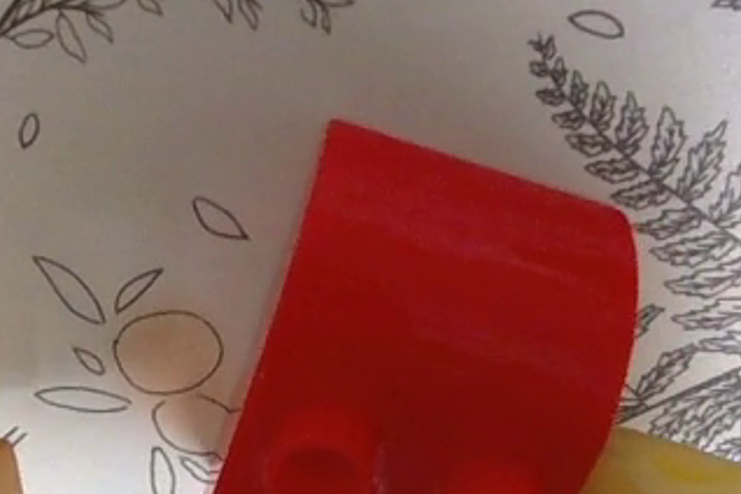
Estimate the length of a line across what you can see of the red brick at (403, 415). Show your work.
Physical size ≈ 3.1 cm
Endpoints: (257, 368), (587, 474)
Size in the image = √((587 - 257)² + (474 - 368)²) = 347 px
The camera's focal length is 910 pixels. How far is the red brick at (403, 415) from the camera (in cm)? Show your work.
Depth = focal length · physical size / size in the image = 910 · 3.1 / 347 = 8.1 cm
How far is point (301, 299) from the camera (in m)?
0.079
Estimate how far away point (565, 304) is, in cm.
8.0
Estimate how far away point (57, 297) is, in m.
0.103
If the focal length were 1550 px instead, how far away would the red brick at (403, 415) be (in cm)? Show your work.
Depth = focal length · physical size / size in the image = 1550 · 3.1 / 347 = 13.8 cm
